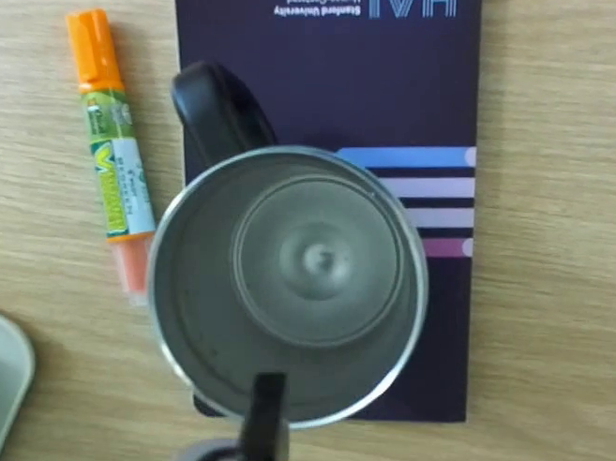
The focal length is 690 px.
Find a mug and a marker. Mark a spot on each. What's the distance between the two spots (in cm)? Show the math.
Mug: pixel (289, 271), depth ≈ 28.0 cm
Marker: pixel (101, 88), depth ≈ 30.1 cm
Gap across the image ≈ 11.7 cm
Depth gap = 30.1 − 28.0 = 2.1 cm
Straight-line distance = √(gap across the image² + depth gap²) = √(11.7² + 2.1²) = 11.9 cm
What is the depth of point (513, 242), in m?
0.328
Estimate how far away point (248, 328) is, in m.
0.270
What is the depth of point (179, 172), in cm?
32.4
